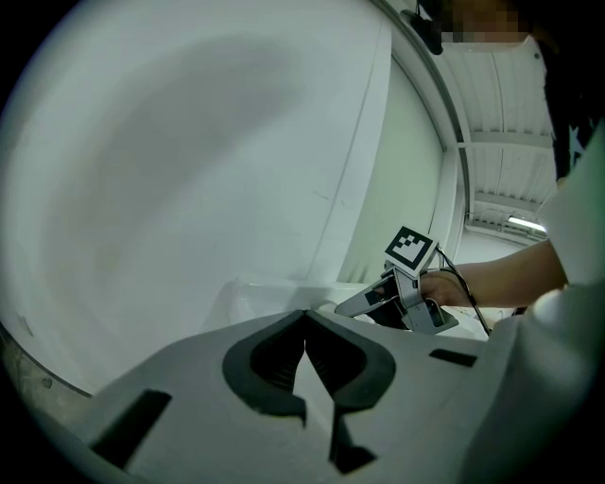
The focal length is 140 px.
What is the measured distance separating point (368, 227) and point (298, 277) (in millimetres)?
466

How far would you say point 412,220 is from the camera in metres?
0.89

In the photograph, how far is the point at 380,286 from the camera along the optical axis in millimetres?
188

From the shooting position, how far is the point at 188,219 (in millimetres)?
182

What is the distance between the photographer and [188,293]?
0.656 feet

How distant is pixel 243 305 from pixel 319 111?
397mm

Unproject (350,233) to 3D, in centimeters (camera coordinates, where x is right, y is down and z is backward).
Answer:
(11.9, -2.0, -34.9)

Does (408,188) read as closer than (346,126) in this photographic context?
No

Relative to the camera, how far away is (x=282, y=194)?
0.24 m

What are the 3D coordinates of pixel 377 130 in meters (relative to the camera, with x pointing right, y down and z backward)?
(0.216, -0.320, -0.325)

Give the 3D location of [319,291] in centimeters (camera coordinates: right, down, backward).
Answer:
(3.6, 11.5, -31.0)

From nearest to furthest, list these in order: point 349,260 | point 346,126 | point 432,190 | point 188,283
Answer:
1. point 188,283
2. point 346,126
3. point 349,260
4. point 432,190

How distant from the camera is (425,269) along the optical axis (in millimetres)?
162

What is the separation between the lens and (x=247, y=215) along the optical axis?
22.5 cm

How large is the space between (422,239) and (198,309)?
1.268ft

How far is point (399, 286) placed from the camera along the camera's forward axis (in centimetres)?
16.4

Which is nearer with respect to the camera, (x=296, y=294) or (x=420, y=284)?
(x=420, y=284)

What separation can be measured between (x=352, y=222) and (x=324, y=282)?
16.4 centimetres

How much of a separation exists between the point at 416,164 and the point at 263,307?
1245 mm

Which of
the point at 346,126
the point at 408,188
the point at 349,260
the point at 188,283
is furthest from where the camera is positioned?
the point at 408,188

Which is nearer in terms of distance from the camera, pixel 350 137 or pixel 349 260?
pixel 350 137

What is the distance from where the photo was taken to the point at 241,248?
232 millimetres

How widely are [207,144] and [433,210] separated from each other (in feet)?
6.09
